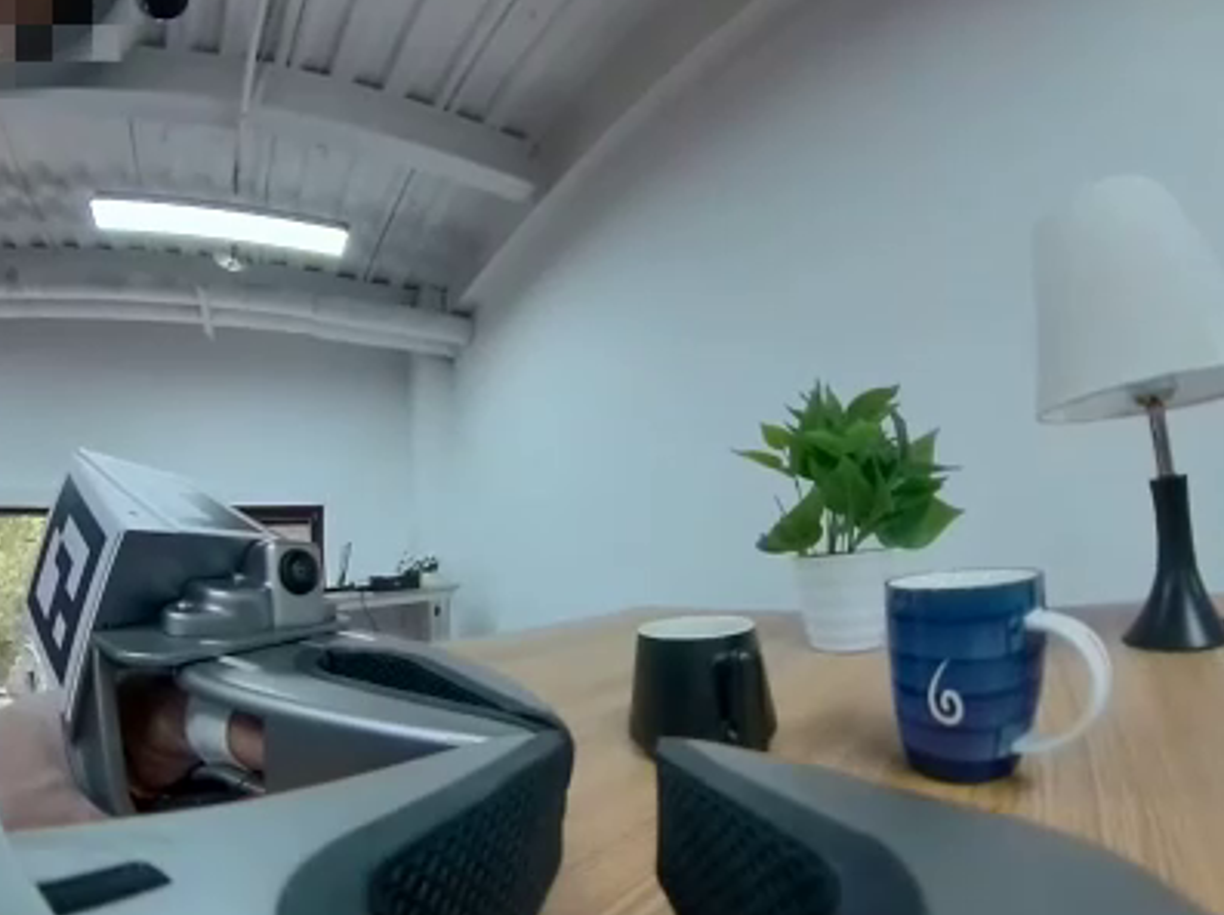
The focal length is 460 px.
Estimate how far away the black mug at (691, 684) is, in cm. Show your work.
True size ≈ 7.2 cm
Edge pixels: (634, 688), (766, 681)
Size in the image = √((766 − 634)² + (688 − 681)²) = 132 px
Distance from the camera = focal length × true size / size in the image = 460 × 7.2 / 132 = 25.1 cm
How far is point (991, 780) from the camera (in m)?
0.154
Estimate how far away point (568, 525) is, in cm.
196.9
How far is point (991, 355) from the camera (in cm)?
79.9
